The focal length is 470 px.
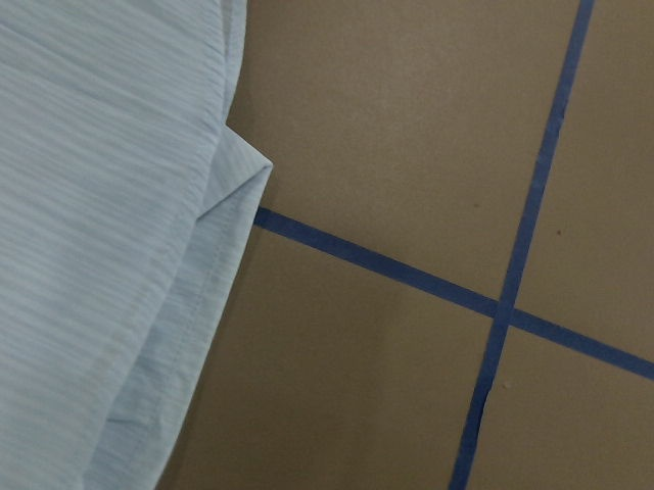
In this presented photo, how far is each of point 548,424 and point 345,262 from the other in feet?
0.50

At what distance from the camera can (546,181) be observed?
0.30 m

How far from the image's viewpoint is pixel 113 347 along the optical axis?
0.755ft

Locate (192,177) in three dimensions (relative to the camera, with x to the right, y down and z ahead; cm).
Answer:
(-7.2, -3.5, 25.0)

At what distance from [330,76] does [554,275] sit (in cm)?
18.2

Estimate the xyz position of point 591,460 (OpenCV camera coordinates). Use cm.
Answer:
(15.5, 12.9, 27.8)

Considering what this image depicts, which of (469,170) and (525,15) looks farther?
(525,15)

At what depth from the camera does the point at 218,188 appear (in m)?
0.25

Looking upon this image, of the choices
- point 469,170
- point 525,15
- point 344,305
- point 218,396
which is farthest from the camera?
point 525,15

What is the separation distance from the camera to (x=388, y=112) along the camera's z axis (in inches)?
11.18

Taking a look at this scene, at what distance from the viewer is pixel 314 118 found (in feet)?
0.90

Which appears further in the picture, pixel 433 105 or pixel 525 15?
pixel 525 15

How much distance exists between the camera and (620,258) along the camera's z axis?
0.989 ft

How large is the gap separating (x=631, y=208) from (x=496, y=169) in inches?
3.84

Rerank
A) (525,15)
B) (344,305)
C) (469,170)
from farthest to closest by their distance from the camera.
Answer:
(525,15)
(469,170)
(344,305)

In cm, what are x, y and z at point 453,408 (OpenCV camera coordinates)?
(7.1, 9.4, 26.7)

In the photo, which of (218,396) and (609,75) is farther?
(609,75)

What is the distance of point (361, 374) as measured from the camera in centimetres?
26.0

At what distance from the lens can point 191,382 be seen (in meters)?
0.24

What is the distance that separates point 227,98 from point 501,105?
0.17m

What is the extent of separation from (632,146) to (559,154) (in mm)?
57

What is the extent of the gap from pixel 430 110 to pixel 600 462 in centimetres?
23.4

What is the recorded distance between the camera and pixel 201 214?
0.25 meters
